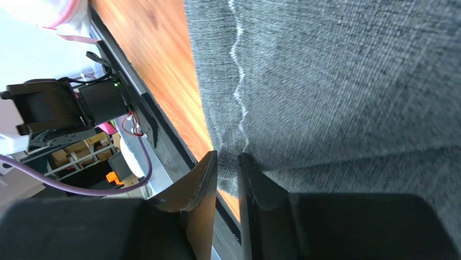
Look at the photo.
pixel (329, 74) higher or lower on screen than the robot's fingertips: higher
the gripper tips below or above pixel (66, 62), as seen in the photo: below
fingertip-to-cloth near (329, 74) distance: 8.7 cm
